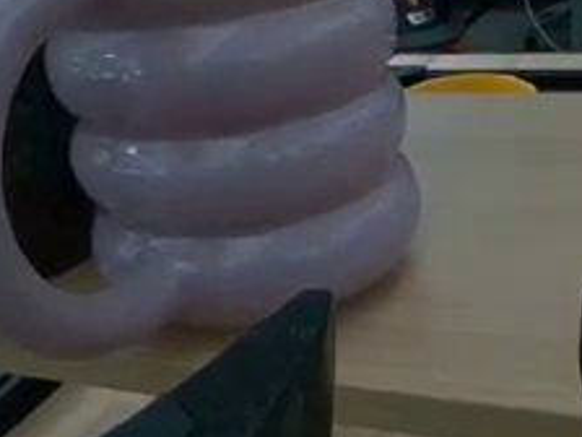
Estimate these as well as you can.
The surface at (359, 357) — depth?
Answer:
About 19.4 centimetres
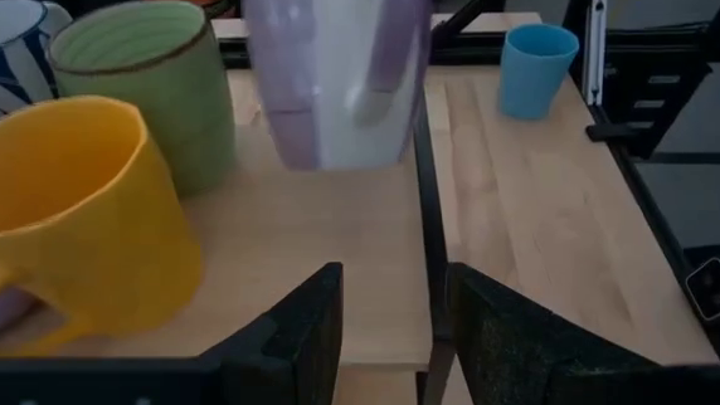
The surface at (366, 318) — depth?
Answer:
About 21.6 centimetres
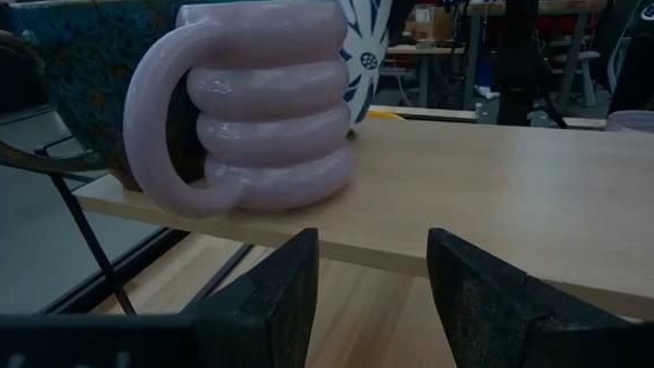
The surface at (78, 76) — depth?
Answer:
About 19.1 centimetres
